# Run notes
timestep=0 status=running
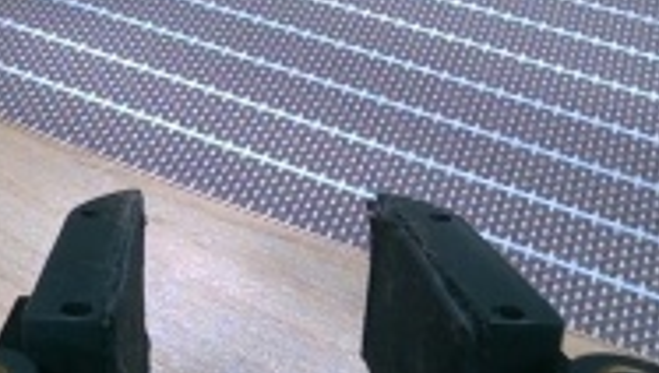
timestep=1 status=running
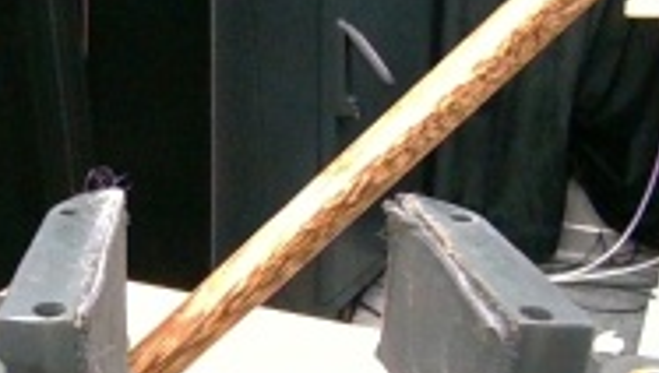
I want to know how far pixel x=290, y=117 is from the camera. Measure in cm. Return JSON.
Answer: {"value_cm": 154.7}
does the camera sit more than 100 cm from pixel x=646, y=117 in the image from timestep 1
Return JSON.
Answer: {"value": true}
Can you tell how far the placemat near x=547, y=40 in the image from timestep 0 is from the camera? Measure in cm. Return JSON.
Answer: {"value_cm": 18.4}
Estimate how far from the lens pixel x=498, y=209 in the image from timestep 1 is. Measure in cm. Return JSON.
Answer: {"value_cm": 214.9}
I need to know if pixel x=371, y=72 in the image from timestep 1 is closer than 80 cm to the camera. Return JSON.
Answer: {"value": false}
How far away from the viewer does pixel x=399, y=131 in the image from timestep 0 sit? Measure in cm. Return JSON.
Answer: {"value_cm": 16.1}
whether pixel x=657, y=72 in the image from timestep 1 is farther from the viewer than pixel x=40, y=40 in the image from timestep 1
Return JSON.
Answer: {"value": true}
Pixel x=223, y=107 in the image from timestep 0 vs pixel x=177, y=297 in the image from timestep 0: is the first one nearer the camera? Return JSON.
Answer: {"value": false}
